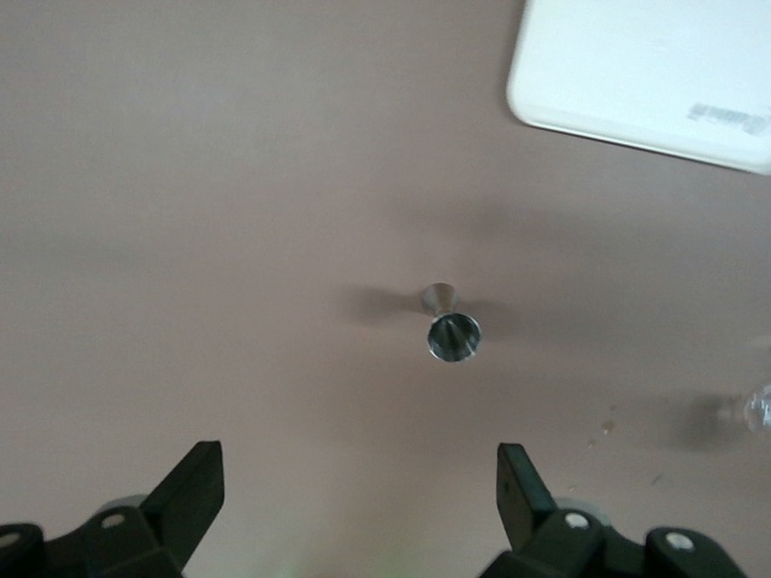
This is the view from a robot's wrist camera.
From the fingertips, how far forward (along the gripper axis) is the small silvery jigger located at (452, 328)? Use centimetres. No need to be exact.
That'd be 25 cm.
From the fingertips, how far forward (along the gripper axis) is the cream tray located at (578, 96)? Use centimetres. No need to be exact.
That'd be 32 cm.
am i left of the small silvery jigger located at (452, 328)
yes
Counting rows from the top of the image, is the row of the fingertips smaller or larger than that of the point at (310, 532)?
The row number is smaller for the fingertips.
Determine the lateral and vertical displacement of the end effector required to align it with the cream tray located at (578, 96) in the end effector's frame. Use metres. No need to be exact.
Move 0.20 m right and 0.23 m up.
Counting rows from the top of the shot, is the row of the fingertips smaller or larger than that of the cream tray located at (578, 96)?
The row number is larger for the fingertips.
